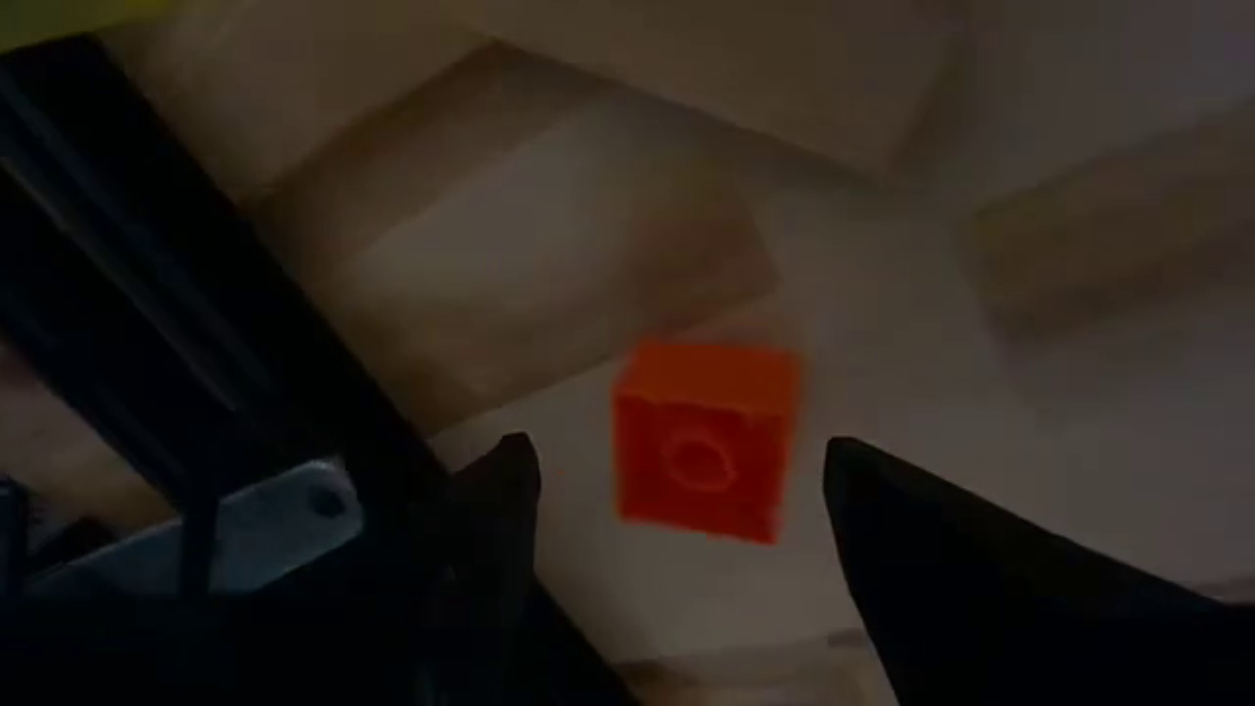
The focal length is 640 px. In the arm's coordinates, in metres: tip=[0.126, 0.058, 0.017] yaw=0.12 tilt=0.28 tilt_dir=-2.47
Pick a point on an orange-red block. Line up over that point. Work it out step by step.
Orange-red block: at (708, 440)
Where the gripper would land: (694, 454)
Offset right in the image ≈ 0.002 m
Offset up in the image ≈ 0.004 m
Image right, in the arm's axes = (cos(yaw), sin(yaw)) = (cos(0.12), sin(0.12)) = (0.993, 0.120)
Image up, in the arm's axes = (-sin(yaw), cos(yaw)) = (-0.120, 0.993)
Move = offset right * image right + offset up * image up = 0.002 * (0.993, 0.120) + 0.004 * (-0.120, 0.993) = (0.002, 0.004) m
Target = tip + move = (0.126, 0.058) + (0.002, 0.004) = (0.128, 0.062) m
Length of the move = sqrt(0.002^2 + 0.004^2) = 0.004 m
Lined up to begin with (within 0.02 m)? 0.004 < 0.02, so yes
